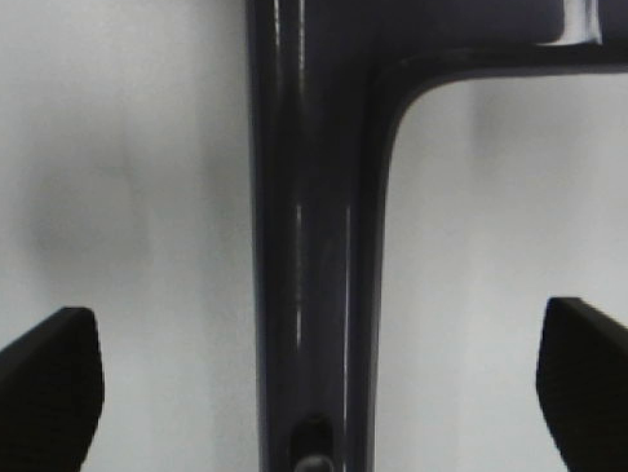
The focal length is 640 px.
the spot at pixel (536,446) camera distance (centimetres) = 20
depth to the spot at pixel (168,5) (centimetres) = 14
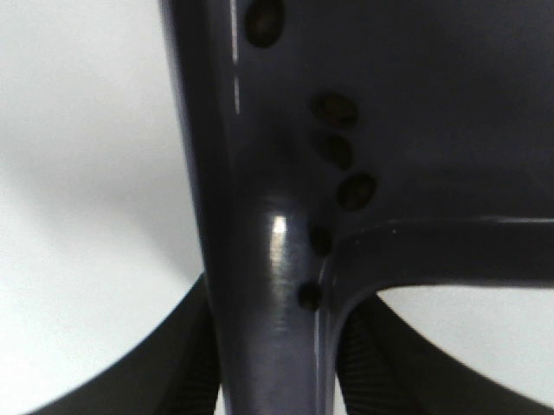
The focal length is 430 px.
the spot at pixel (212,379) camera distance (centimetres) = 10
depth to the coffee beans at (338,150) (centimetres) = 11
